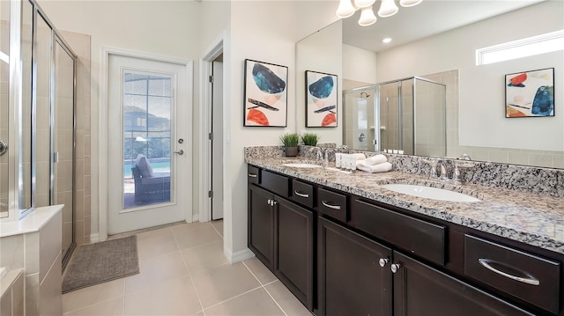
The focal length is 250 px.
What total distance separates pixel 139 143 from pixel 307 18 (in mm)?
2257

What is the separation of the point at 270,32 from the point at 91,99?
1.93m

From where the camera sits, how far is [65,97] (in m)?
2.29

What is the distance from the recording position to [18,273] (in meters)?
1.09

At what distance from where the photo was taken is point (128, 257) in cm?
226

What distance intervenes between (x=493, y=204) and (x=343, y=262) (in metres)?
0.67

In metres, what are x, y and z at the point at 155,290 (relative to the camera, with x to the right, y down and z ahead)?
(-0.92, 0.96, 1.81)

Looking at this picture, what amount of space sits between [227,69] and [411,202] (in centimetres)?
181

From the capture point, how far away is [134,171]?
9.33ft

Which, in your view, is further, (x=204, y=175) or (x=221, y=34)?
(x=204, y=175)

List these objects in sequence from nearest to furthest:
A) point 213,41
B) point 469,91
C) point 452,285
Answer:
point 452,285
point 469,91
point 213,41

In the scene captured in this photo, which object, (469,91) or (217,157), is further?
(217,157)

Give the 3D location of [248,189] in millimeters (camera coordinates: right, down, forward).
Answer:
(-301, 281, 2215)

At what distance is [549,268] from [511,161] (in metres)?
0.73

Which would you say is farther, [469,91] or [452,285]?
[469,91]

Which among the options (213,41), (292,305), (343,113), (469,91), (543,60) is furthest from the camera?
(213,41)

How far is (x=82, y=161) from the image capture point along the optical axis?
8.21 feet

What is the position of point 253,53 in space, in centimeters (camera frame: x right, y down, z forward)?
(-25, -92, 220)

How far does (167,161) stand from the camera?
3000 millimetres

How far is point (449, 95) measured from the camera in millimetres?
1355

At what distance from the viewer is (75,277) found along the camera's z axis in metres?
1.94

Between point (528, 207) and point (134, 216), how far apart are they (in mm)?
3262

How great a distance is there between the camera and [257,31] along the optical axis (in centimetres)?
221
